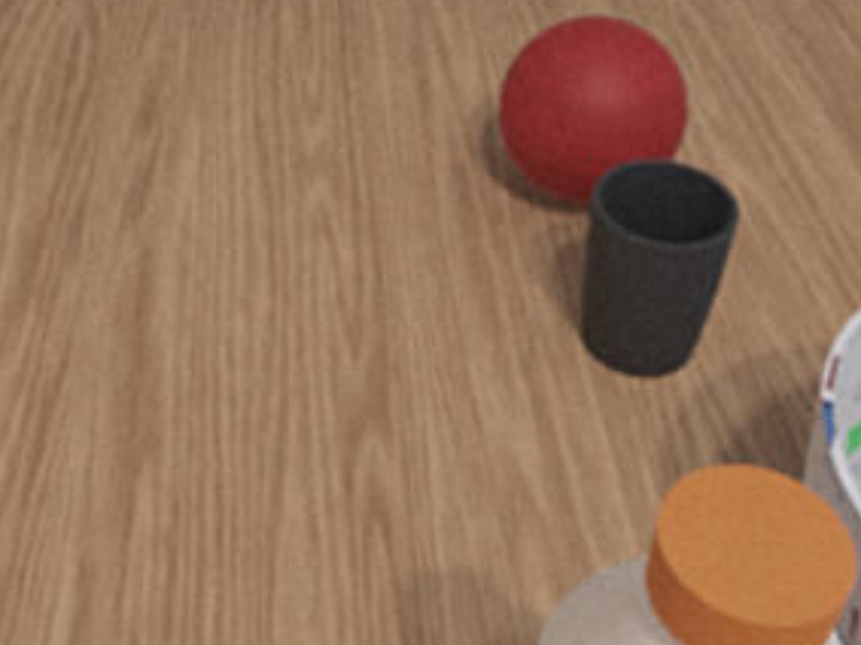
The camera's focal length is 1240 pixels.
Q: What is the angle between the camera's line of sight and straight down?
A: 46°
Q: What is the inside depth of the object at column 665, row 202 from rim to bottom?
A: 5.8 centimetres
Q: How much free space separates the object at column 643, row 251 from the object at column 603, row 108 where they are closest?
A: 2.9 centimetres
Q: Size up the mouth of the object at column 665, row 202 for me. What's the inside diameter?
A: 4.2 centimetres
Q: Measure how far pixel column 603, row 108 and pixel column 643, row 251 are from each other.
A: 7.9 centimetres
